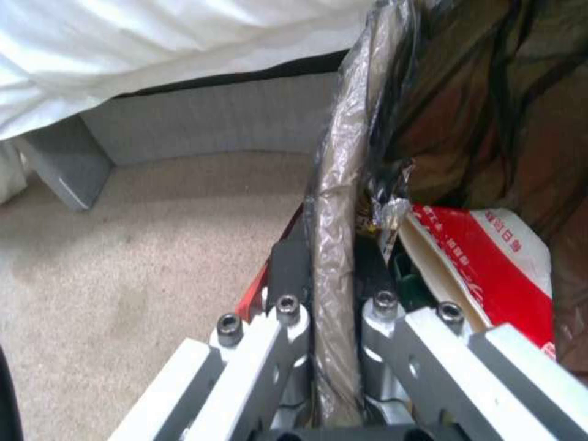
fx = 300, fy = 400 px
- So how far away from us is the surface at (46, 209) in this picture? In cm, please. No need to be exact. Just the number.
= 56
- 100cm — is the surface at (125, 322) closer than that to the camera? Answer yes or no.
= Yes
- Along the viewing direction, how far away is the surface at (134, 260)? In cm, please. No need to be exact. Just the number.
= 48
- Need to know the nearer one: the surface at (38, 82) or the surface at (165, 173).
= surface at (38, 82)
